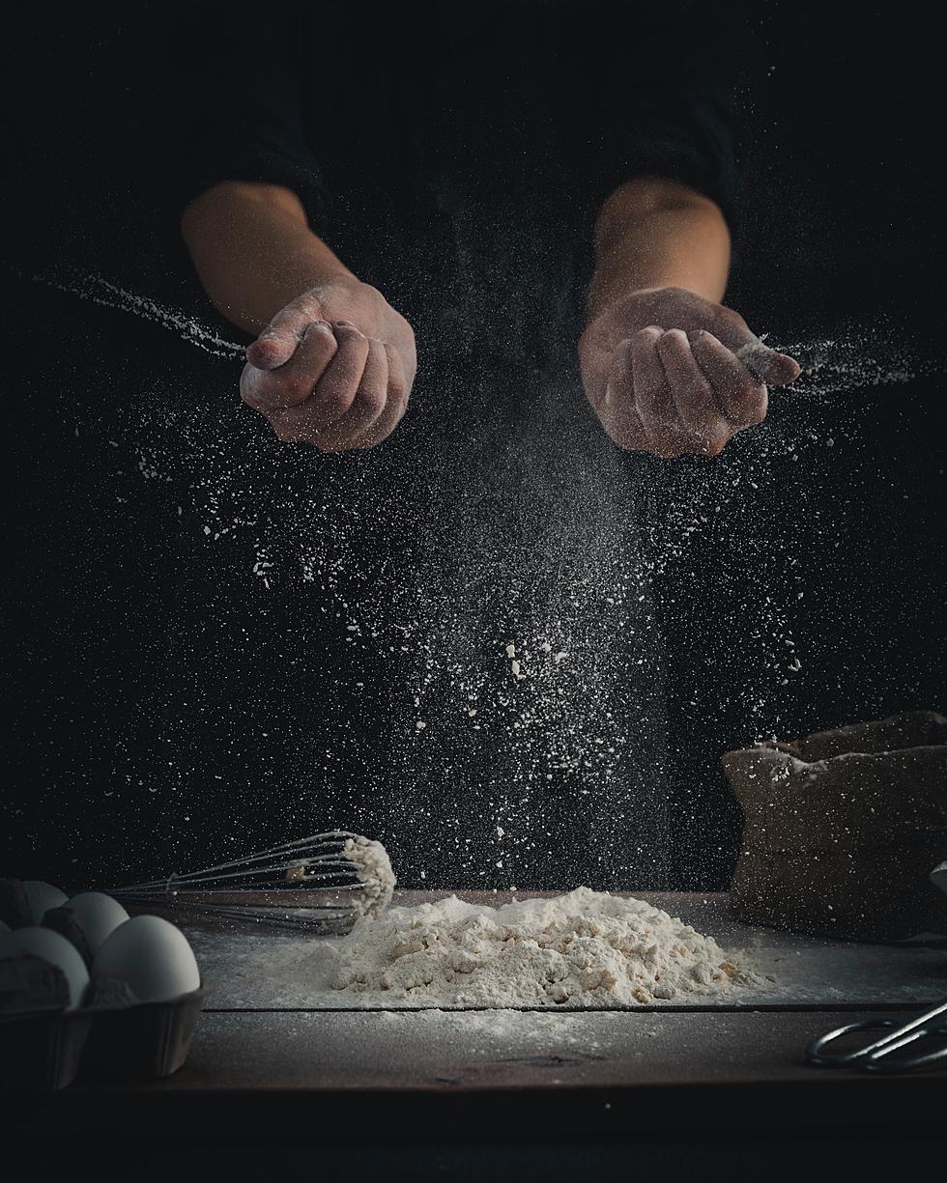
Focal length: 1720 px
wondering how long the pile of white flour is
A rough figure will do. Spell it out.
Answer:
two hundred two millimetres
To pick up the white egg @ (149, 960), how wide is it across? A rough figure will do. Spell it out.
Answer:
forty-one millimetres
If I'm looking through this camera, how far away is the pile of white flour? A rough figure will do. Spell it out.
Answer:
eight hundred seven millimetres
